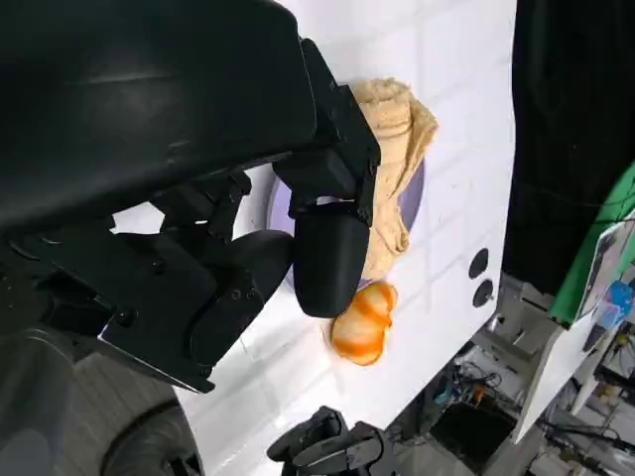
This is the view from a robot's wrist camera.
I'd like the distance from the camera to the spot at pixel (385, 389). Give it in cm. The spot at pixel (385, 389) sits about 60.8 cm away.
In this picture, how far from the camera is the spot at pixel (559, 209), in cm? 84.8 cm from the camera.
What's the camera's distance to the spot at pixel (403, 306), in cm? Approximately 54.8 cm.
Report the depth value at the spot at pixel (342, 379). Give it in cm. 51.7 cm.
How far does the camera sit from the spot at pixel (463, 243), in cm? Somewhere near 59.9 cm.
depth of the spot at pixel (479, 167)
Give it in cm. Estimated at 54.3 cm.
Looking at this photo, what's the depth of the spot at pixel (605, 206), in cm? Roughly 77.6 cm from the viewpoint.
